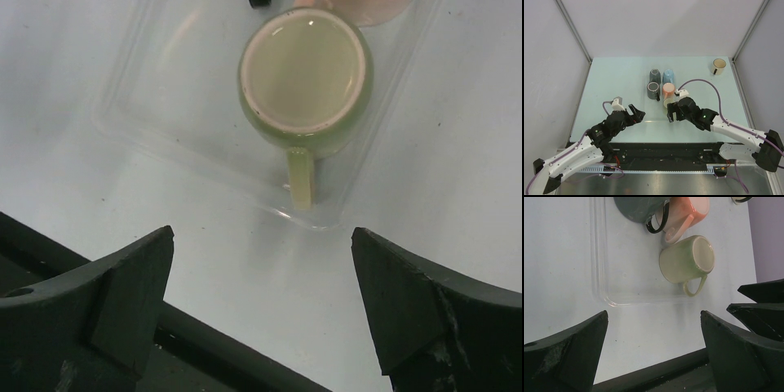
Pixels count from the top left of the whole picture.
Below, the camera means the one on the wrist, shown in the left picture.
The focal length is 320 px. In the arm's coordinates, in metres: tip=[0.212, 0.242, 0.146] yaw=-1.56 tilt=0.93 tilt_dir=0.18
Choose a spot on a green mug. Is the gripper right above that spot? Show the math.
Green mug: at (304, 78)
Spot straight below the gripper: (297, 221)
Offset right in the picture ≈ 0.017 m
Offset up in the picture ≈ 0.088 m
Picture right, in the arm's axes = (cos(yaw), sin(yaw)) = (cos(-1.56), sin(-1.56)) = (0.011, -1.000)
Picture up, in the arm's axes = (-sin(yaw), cos(yaw)) = (1.000, 0.011)
Move = offset right × picture right + offset up × picture up = 0.017 × (0.011, -1.000) + 0.088 × (1.000, 0.011) = (0.088, -0.016) m
Goal = tip + move = (0.212, 0.242) + (0.088, -0.016) = (0.300, 0.226) m
Length of the move = √(0.088² + (-0.016)²) = 0.089 m
Lined up (within 0.02 m)? 0.089 ≥ 0.02, so no
